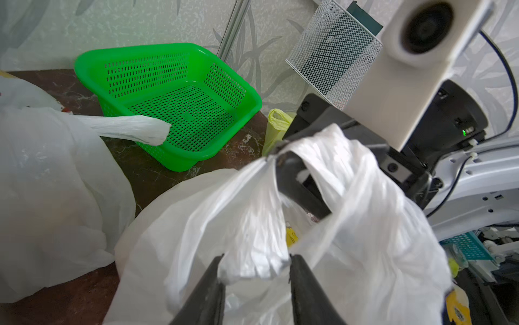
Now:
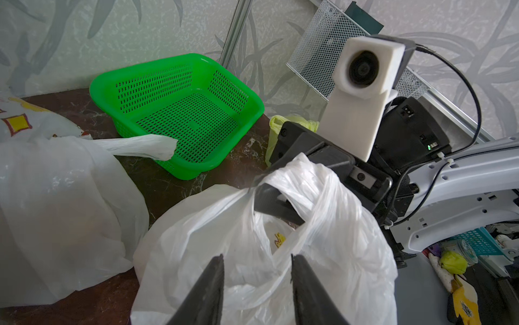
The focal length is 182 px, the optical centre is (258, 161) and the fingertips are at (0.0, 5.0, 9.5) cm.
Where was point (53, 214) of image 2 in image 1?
[19, 193]
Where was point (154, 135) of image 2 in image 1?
[145, 117]
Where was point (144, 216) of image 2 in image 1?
[130, 205]
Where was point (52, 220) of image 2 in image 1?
[19, 201]
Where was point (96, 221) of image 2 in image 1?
[74, 207]
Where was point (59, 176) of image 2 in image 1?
[29, 149]
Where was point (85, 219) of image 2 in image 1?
[59, 203]
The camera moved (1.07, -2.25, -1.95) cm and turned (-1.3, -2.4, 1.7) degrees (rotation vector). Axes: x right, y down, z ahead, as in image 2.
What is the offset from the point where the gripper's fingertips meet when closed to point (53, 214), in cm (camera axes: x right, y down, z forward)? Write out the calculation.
In image 1: (19, 193)
Lens distortion: small, but non-square pixels can throw off triangulation
Estimated depth ≈ 19.3 cm
Right of the camera ≈ -21.9 cm
Down from the camera ≈ 5.2 cm
From the fingertips = (right, down, depth) − fingertips = (-21.9, 5.2, 19.3) − (0.0, 5.0, 9.5) = (-21.9, 0.2, 9.8) cm
If I closed now, would that point be between the fingertips? no
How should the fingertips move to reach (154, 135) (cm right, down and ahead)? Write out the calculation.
In image 1: (145, 117)
Lens distortion: small
Corrected for the turn = (145, 117) rotated by (1.3, 2.4, -1.7) degrees = (153, 117)
Parallax in y = 117 − 135 = -18 px
Pixels from centre = 117 − 161 = -44 px
Depth = (focal length × move down − pixels from centre × move ahead) / parallax = (182 × (-2.25) − (-44) × (-1.95)) / (-18) = (-409.5 − 85.8) / (-18) = -495.3 / (-18) = 27.5 cm
Right of the camera ≈ -15.6 cm
Down from the camera ≈ -3.7 cm
From the fingertips = (right, down, depth) − fingertips = (-15.6, -3.7, 27.5) − (0.0, 5.0, 9.5) = (-15.6, -8.7, 18.0) cm
If I closed now, would that point be between the fingertips? no
